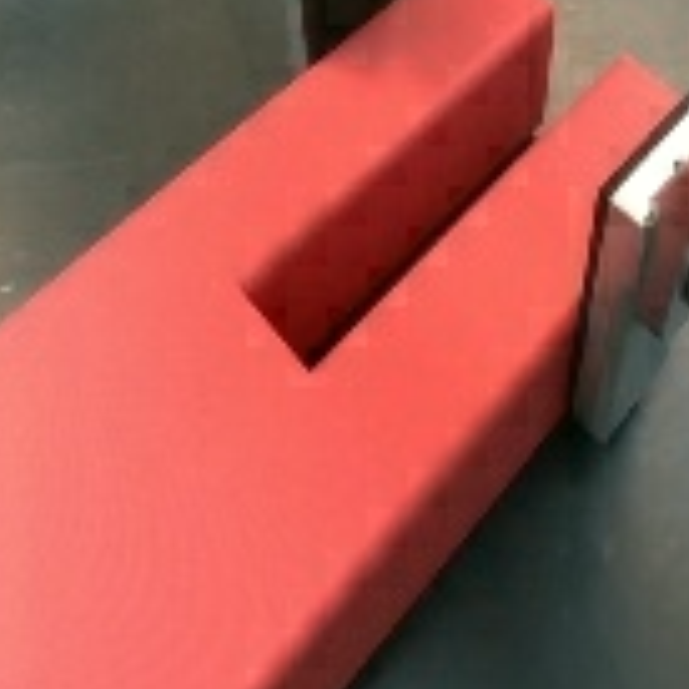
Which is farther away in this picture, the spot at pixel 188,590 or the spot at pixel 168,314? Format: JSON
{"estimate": "spot at pixel 168,314"}

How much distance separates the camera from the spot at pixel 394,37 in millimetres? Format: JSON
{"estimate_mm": 155}

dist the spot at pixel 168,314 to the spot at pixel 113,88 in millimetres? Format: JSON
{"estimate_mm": 72}

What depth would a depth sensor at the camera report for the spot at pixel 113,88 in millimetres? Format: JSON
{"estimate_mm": 183}

